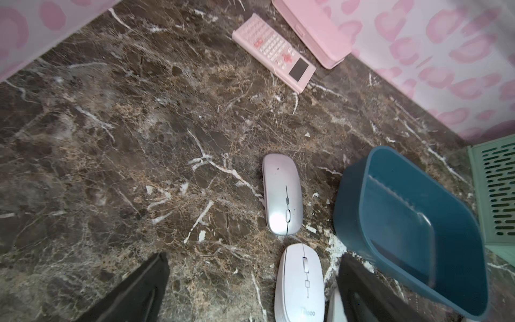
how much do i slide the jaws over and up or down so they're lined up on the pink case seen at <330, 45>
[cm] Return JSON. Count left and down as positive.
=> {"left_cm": -16.9, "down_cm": -12.0}
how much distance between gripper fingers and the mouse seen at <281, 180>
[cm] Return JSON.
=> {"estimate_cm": 16.5}
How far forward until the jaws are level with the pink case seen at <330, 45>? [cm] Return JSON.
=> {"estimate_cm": 38.7}
